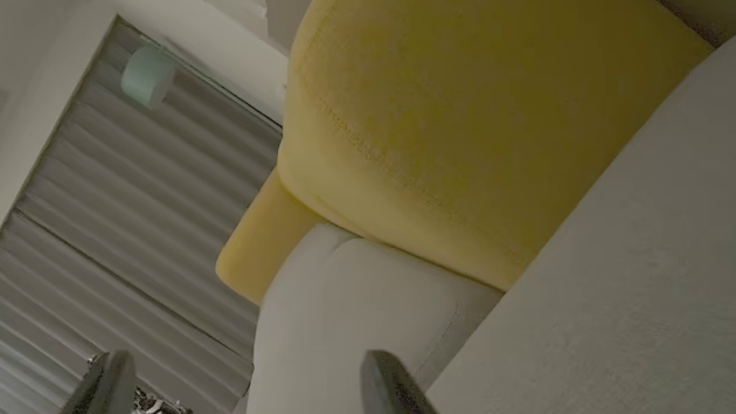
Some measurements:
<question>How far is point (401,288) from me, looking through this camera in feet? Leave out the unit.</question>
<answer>3.0</answer>
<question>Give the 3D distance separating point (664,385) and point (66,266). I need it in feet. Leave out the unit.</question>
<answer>13.1</answer>
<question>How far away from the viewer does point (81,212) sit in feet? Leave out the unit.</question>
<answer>11.9</answer>
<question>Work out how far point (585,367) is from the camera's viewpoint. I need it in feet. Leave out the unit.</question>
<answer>1.1</answer>
